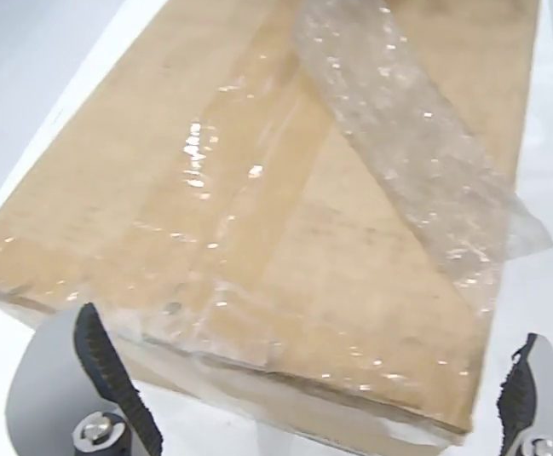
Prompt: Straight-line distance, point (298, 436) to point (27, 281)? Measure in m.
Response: roughly 0.192 meters

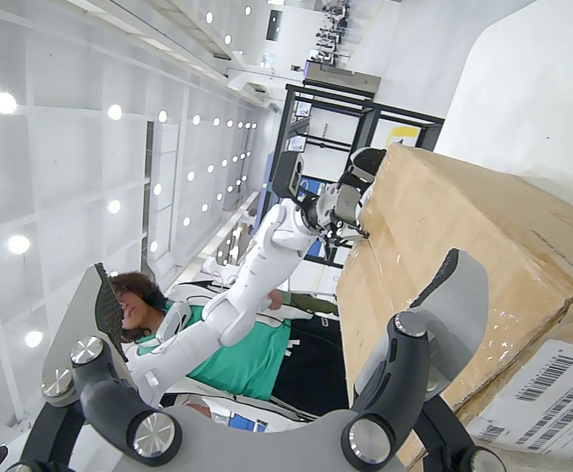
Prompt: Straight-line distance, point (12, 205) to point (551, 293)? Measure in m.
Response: roughly 4.394 meters

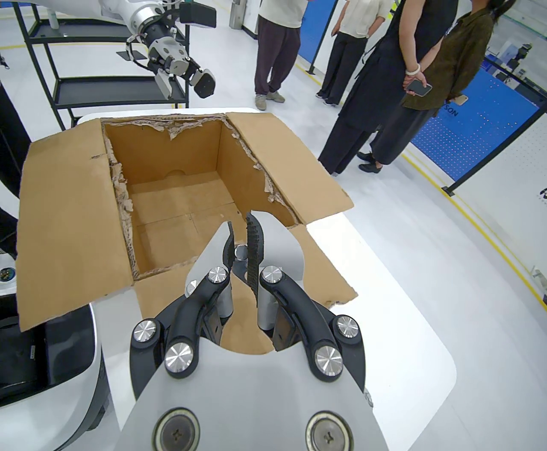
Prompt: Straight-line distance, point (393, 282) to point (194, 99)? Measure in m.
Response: roughly 2.205 meters

